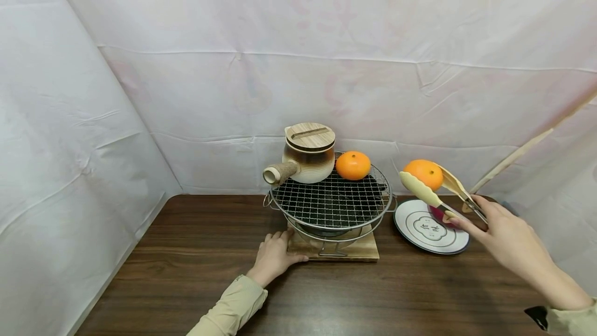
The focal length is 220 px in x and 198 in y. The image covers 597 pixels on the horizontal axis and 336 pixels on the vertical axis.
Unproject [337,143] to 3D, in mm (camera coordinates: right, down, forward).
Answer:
(95, -68, 552)

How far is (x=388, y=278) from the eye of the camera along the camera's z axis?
0.474 meters

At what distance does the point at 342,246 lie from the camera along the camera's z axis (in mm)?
505

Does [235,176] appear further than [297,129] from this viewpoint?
Yes

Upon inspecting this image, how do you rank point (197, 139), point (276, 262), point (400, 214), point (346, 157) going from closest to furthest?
point (276, 262) → point (346, 157) → point (197, 139) → point (400, 214)

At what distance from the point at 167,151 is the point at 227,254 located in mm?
329

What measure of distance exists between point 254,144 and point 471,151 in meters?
0.530

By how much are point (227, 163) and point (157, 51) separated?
0.977 feet

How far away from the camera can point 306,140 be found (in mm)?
416

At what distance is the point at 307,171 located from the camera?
0.443 m

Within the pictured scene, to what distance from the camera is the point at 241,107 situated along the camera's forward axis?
47.4 centimetres

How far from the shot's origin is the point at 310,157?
0.451 metres

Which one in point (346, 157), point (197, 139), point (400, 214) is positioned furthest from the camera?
point (400, 214)

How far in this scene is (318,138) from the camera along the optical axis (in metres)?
0.420

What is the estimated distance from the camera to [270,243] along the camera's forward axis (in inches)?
18.34

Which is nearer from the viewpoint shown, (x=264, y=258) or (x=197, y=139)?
(x=264, y=258)

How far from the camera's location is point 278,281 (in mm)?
476

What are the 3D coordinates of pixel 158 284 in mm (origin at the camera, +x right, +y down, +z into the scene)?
(-315, 286, 480)

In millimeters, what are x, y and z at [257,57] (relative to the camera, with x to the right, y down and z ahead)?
(-78, -225, 400)

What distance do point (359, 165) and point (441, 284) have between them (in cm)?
32.7

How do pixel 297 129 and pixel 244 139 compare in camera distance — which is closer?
pixel 297 129

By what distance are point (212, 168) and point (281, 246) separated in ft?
1.012

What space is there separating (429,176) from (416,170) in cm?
2.5
